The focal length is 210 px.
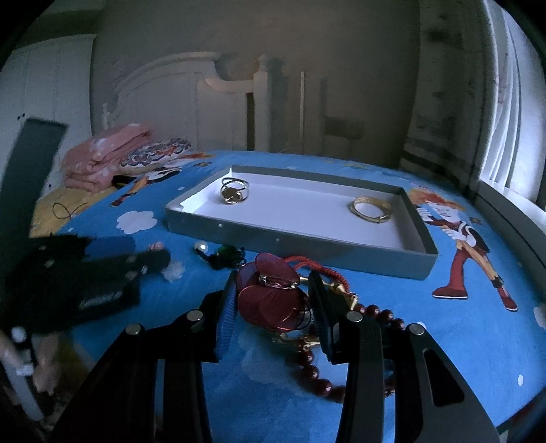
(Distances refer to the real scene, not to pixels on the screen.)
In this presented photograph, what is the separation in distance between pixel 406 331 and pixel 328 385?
6.1 cm

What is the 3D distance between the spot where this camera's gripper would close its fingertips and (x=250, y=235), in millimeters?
78

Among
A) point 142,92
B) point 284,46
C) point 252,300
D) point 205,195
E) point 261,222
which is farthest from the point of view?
point 142,92

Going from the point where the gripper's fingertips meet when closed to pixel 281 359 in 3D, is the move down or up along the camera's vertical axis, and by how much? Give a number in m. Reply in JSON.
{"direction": "down", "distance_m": 0.050}

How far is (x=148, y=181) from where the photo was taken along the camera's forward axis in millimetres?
405

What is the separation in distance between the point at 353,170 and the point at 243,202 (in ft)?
0.961

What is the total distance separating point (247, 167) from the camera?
35.3 centimetres

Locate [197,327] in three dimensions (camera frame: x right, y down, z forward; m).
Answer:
(-0.028, 0.038, 0.067)

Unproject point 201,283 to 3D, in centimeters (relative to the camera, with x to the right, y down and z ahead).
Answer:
(-6.4, 5.1, 17.2)

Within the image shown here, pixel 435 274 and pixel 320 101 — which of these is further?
pixel 320 101

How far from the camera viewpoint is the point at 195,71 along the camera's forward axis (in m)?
0.886

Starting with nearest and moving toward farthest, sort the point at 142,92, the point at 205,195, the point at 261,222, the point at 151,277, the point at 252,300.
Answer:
the point at 252,300 → the point at 151,277 → the point at 261,222 → the point at 205,195 → the point at 142,92

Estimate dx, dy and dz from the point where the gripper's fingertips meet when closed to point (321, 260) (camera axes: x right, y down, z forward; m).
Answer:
(0.042, -0.004, 0.060)

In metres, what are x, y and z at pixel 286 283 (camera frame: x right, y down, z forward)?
(0.006, 0.031, 0.110)

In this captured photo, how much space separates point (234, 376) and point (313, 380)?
0.158 ft

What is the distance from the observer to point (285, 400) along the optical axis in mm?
91

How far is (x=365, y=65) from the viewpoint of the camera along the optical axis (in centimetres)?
69.2

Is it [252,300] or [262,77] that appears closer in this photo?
[252,300]

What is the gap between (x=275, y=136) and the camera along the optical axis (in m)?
0.995

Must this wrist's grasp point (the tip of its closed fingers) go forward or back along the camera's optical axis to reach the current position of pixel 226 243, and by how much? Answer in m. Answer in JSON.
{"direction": "forward", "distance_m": 0.086}

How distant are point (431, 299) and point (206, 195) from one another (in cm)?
31.3

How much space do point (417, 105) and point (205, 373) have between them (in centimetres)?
89.9

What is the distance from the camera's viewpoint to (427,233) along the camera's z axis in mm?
183

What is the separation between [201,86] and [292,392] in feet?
4.165

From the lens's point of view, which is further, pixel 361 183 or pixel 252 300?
pixel 361 183

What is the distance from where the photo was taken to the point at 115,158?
901 mm

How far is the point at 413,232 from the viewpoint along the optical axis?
0.215m
